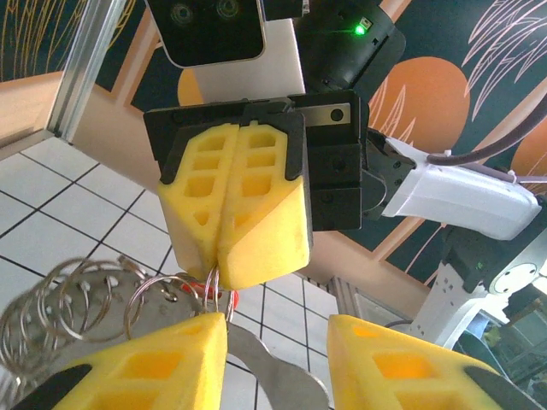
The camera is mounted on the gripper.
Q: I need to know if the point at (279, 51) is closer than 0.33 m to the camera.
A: yes
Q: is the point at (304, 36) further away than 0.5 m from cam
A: no
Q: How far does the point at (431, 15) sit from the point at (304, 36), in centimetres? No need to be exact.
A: roughly 54 cm
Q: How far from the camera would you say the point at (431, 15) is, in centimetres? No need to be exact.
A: roughly 61 cm
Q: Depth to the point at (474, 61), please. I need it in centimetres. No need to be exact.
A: roughly 64 cm
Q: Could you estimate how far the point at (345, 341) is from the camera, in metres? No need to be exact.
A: roughly 0.07 m
